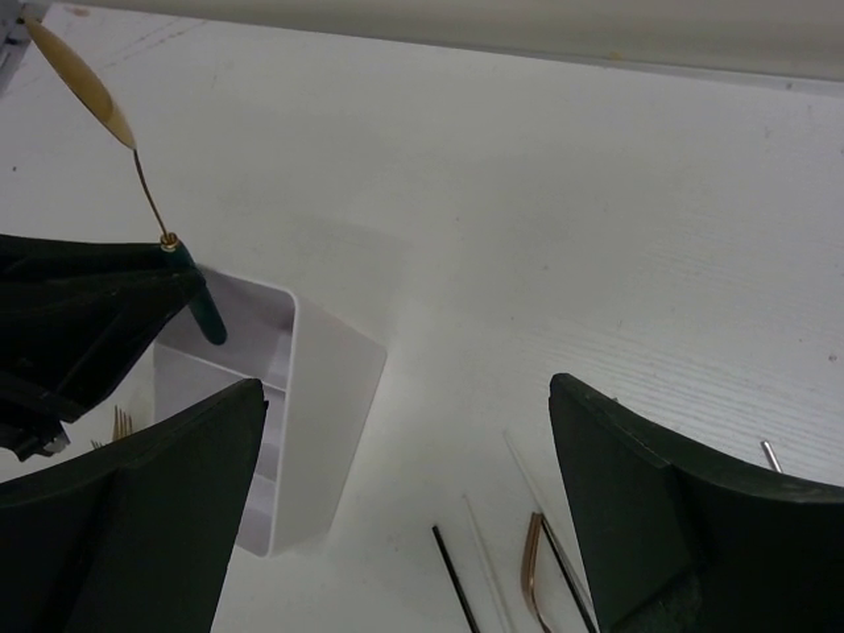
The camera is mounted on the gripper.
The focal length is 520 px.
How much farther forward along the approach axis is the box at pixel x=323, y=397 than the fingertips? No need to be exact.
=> 8 cm
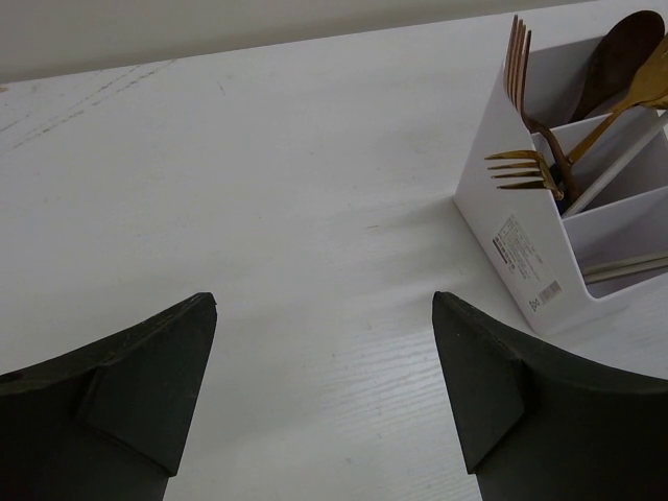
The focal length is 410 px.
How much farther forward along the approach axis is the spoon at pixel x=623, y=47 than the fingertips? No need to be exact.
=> 18 cm
